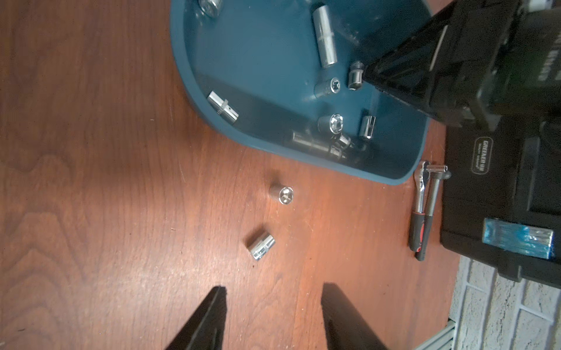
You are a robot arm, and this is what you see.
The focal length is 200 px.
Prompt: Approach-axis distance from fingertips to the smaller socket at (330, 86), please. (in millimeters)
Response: approximately 149 millimeters

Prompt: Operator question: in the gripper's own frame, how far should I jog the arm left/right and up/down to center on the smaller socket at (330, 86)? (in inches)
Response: right: 2.1 inches, up: 3.0 inches

